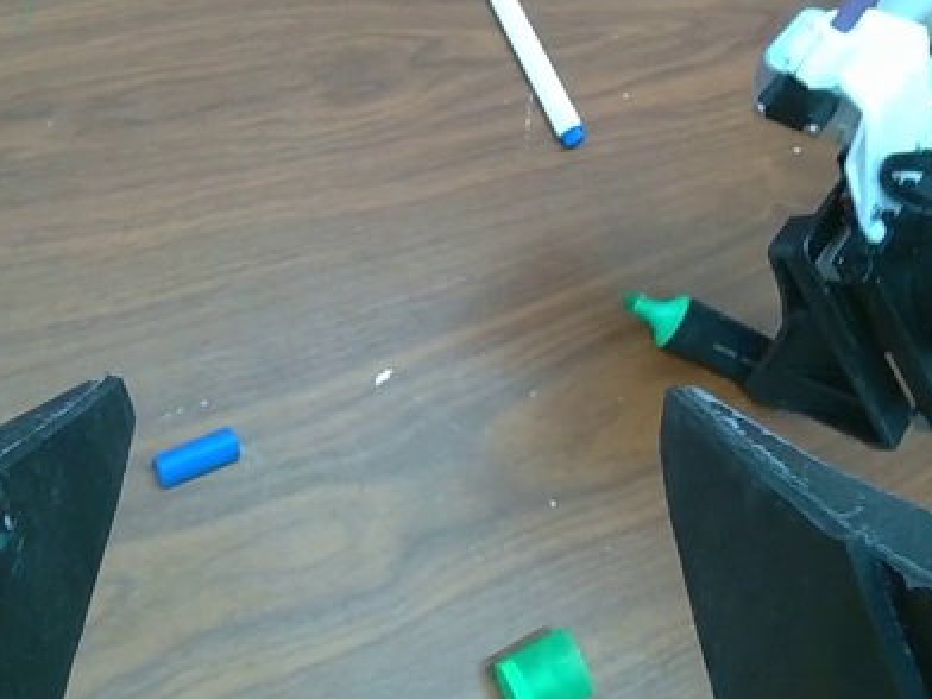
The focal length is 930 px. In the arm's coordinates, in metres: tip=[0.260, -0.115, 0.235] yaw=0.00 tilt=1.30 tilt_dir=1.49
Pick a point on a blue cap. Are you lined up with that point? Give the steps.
Blue cap: at (219, 448)
Spot straight below the gripper: (242, 571)
Error right in the image ~ -0.014 m
Error up in the image ~ 0.042 m
Image right, in the arm's axes = (cos(yaw), sin(yaw)) = (cos(0.00), sin(0.00)) = (1.000, 0.000)
Image up, in the arm's axes = (-sin(yaw), cos(yaw)) = (0.000, 1.000)
Move = error right * image right + error up * image up = -0.014 * (1.000, 0.000) + 0.042 * (0.000, 1.000) = (-0.014, 0.042) m
Goal = tip + move = (0.260, -0.115) + (-0.014, 0.042) = (0.246, -0.073) m
Distance to move = sqrt((-0.014)**2 + 0.042**2) = 0.044 m
Lined up (within 0.02 m)? 0.044 >= 0.02, so no
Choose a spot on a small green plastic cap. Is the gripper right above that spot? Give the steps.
Small green plastic cap: at (548, 678)
Spot straight below the gripper: (242, 571)
Error right in the image ~ 0.114 m
Error up in the image ~ -0.036 m
Image right, in the arm's axes = (cos(yaw), sin(yaw)) = (cos(0.00), sin(0.00)) = (1.000, 0.000)
Image up, in the arm's axes = (-sin(yaw), cos(yaw)) = (0.000, 1.000)
Move = error right * image right + error up * image up = 0.114 * (1.000, 0.000) + (-0.036) * (0.000, 1.000) = (0.114, -0.036) m
Goal = tip + move = (0.260, -0.115) + (0.114, -0.036) = (0.374, -0.151) m
Distance to move = sqrt(0.114**2 + (-0.036)**2) = 0.120 m
Lined up (within 0.02 m)? 0.120 >= 0.02, so no
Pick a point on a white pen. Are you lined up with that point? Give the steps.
White pen: at (509, 13)
Spot straight below the gripper: (242, 571)
Error right in the image ~ 0.108 m
Error up in the image ~ 0.276 m
Image right, in the arm's axes = (cos(yaw), sin(yaw)) = (cos(0.00), sin(0.00)) = (1.000, 0.000)
Image up, in the arm's axes = (-sin(yaw), cos(yaw)) = (0.000, 1.000)
Move = error right * image right + error up * image up = 0.108 * (1.000, 0.000) + 0.276 * (0.000, 1.000) = (0.108, 0.276) m
Goal = tip + move = (0.260, -0.115) + (0.108, 0.276) = (0.368, 0.161) m
Distance to move = sqrt(0.108**2 + 0.276**2) = 0.296 m
Lined up (within 0.02 m)? 0.296 >= 0.02, so no
